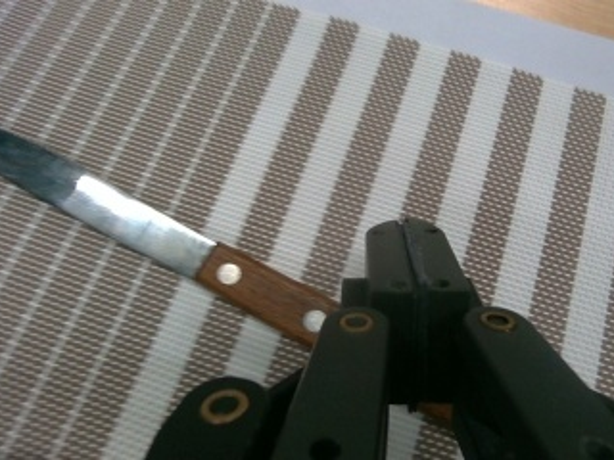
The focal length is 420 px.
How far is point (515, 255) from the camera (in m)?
0.128
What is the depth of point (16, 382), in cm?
11.4
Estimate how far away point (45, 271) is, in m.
0.122
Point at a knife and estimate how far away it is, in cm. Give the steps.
Pixel: (286, 303)
Endpoints: (128, 246), (150, 208)
Size in pixels = sqrt((150 - 128)**2 + (246 - 208)**2) = 44 px
True size ~ 1.3 cm
Distance = focal length * true size / size in pixels = 420 * 1.3 / 44 = 12.4 cm
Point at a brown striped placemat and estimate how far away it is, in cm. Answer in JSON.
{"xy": [292, 127], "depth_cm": 13.8}
